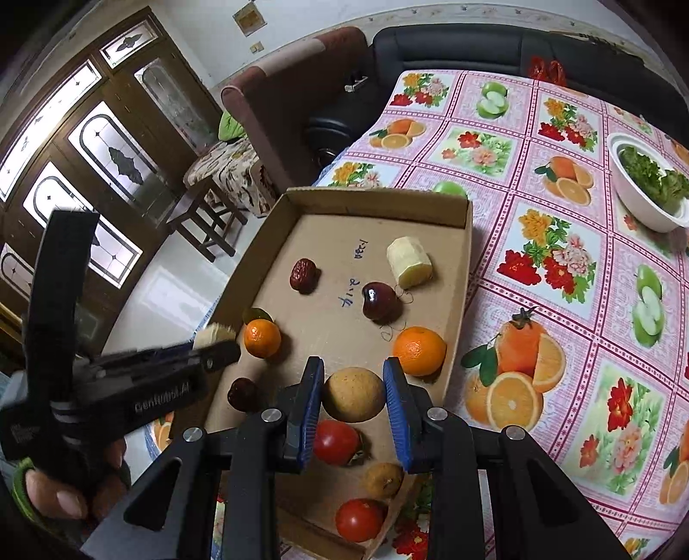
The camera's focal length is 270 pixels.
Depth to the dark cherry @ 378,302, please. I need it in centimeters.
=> 20.0 centimeters from the camera.
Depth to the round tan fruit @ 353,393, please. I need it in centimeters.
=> 10.4 centimeters from the camera.
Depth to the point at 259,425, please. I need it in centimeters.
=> 7.3 centimeters from the camera.
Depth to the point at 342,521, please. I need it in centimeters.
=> 12.6 centimeters from the camera.
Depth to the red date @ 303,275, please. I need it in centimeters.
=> 24.0 centimeters from the camera.
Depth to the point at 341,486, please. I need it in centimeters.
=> 15.9 centimeters from the camera.
